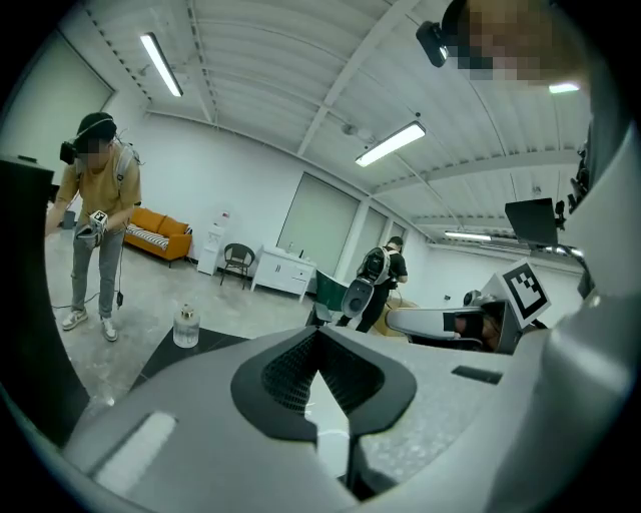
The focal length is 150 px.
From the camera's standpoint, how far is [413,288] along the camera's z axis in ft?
15.153

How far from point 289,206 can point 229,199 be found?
119.6cm

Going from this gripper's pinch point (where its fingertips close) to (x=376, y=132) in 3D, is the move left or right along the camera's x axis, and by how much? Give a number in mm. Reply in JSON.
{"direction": "right", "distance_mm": 780}

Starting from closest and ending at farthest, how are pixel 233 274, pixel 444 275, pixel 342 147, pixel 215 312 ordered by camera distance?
pixel 215 312
pixel 342 147
pixel 233 274
pixel 444 275

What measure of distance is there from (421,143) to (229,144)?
10.901 ft

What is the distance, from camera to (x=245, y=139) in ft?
8.030

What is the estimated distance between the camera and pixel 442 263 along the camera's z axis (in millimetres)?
4201

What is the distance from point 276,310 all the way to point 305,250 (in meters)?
1.529

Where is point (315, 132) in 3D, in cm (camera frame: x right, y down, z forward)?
(-6.7, -203.6, 215.1)

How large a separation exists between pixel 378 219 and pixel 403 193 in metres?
1.031

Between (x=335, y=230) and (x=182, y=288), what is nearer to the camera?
(x=182, y=288)

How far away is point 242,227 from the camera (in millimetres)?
2733

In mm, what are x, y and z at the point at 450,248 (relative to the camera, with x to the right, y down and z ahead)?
(4057, -142, 3867)

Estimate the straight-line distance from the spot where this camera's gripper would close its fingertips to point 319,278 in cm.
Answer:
297.1

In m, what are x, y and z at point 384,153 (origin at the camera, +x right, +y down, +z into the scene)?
(0.847, -1.322, 1.704)

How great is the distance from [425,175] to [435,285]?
375.1cm

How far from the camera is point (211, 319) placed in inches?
54.40

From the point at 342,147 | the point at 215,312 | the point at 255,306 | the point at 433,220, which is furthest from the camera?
the point at 433,220

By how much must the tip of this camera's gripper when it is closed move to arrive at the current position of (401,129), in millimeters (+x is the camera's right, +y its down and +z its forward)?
(870, -1396, 1139)

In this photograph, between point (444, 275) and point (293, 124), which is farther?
point (444, 275)

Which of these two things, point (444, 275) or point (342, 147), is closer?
point (342, 147)

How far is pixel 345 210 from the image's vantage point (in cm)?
356.8

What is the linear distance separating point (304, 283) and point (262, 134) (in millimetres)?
3003

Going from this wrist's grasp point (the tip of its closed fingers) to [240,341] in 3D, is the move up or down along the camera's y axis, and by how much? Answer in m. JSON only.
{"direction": "down", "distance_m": 0.219}

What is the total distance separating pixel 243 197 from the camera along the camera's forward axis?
2.650m

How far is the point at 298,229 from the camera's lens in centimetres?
323.4

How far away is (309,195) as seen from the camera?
10.517ft
